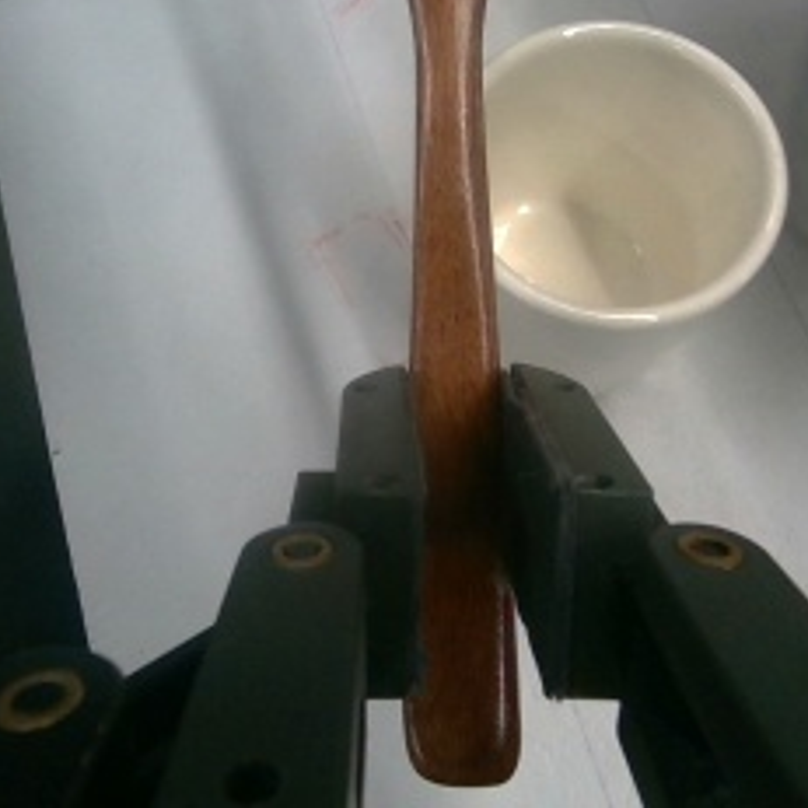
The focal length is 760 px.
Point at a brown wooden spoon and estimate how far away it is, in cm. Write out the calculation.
Pixel: (456, 281)
Endpoints: (409, 377), (496, 377)
Span in the image = 496 − 409 = 87 px
True span ≈ 1.1 cm
Distance from the camera = focal length × true span / span in the image = 760 × 1.1 / 87 = 9.6 cm
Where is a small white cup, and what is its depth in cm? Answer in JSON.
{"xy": [627, 162], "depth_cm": 17.7}
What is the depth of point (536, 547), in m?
0.08
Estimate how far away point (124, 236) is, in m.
0.21
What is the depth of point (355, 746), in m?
0.05
